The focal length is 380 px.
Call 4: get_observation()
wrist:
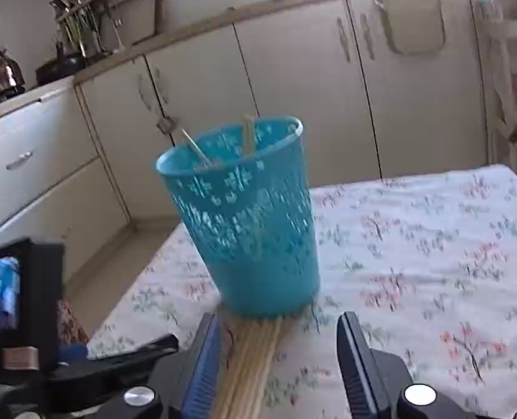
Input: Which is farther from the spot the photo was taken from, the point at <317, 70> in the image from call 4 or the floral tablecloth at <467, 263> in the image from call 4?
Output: point at <317, 70> in the image from call 4
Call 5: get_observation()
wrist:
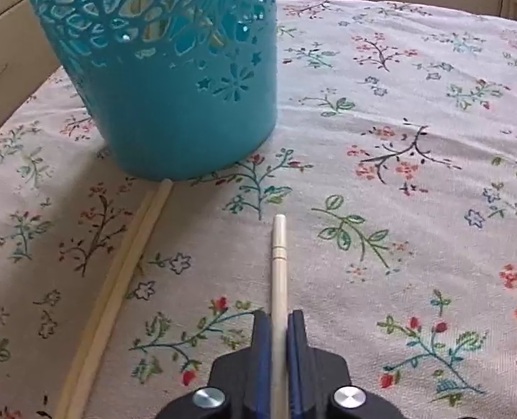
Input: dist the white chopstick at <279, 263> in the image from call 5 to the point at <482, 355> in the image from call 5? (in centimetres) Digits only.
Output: 8.4
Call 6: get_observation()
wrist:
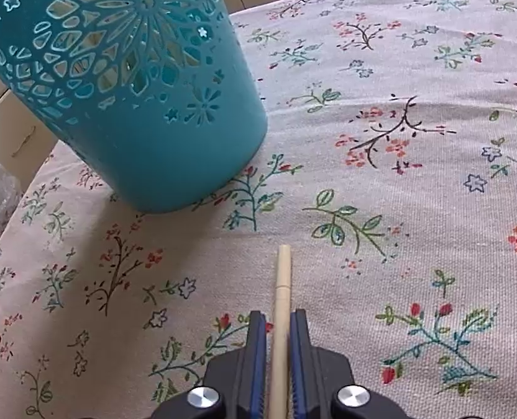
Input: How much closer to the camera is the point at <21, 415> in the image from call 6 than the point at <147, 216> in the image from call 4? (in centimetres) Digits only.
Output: 153.6
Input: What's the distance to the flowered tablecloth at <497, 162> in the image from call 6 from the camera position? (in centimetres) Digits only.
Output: 13.6
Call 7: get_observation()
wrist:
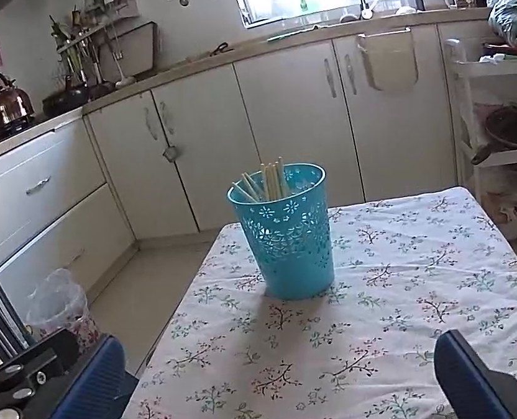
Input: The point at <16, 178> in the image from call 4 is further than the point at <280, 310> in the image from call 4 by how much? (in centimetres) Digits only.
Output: 82.5
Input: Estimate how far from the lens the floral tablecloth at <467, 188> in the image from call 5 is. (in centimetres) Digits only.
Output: 16.1
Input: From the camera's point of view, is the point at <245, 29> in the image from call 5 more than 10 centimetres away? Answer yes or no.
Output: yes
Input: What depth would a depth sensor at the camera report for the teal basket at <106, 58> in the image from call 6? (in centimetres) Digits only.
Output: 13.1
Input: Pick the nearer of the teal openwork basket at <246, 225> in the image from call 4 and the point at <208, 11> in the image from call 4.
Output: teal openwork basket at <246, 225> in the image from call 4
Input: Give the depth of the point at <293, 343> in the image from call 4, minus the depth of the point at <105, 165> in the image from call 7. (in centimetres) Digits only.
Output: -138.5
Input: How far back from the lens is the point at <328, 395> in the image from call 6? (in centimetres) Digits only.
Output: 8.0
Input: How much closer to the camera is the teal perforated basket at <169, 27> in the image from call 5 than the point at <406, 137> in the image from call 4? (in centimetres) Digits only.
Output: 103.0
